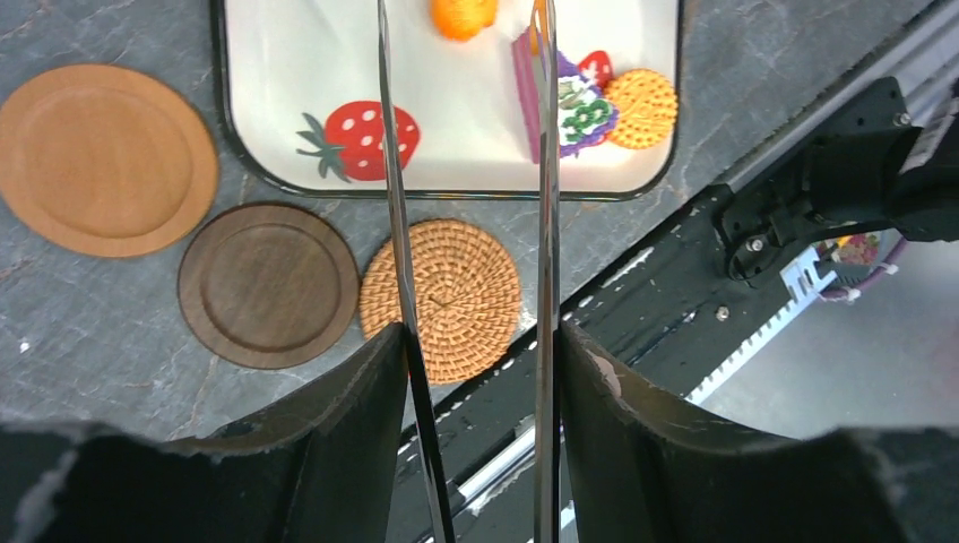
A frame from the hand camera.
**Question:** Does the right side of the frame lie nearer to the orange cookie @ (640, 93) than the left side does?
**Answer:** yes

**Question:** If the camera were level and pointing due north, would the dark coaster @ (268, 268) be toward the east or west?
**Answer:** west

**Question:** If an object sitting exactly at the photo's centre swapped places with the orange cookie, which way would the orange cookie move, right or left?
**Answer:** left

